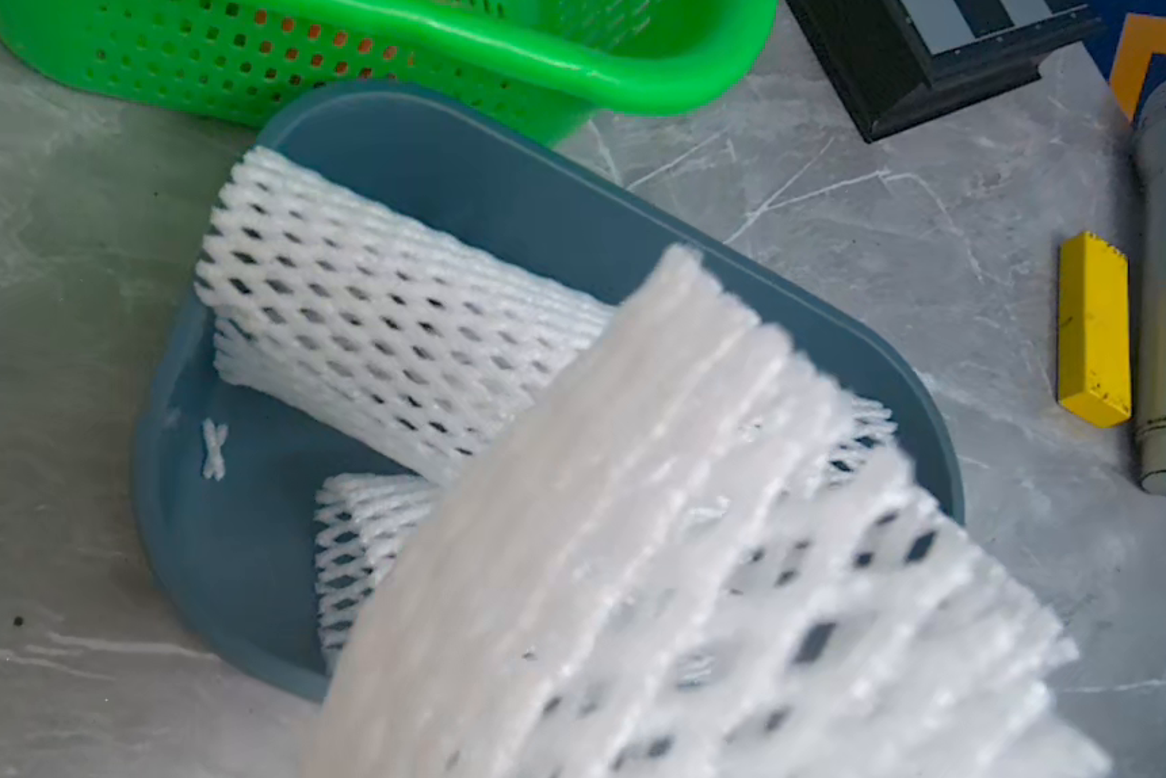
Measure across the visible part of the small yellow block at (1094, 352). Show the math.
Real size ≈ 9.5 cm
Endpoints: (1091, 233), (1096, 426)
Apparent size = √((1096 - 1091)² + (426 - 233)²) = 193 px
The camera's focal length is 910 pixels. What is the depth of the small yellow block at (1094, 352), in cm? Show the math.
Depth = focal length × real size / apparent size = 910 × 9.5 / 193 = 44.8 cm
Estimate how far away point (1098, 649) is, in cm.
39.7
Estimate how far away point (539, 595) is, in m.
0.101
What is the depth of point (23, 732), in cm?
23.7
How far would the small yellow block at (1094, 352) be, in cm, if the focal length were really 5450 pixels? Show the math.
Depth = focal length × real size / apparent size = 5450 × 9.5 / 193 = 268.3 cm
